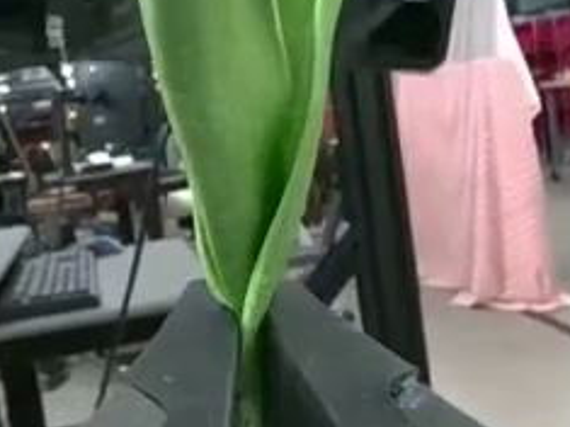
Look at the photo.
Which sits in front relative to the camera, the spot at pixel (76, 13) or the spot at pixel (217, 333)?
The spot at pixel (217, 333).

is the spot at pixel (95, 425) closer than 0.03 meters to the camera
No.

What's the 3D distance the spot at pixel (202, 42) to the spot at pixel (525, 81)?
4.078 meters.

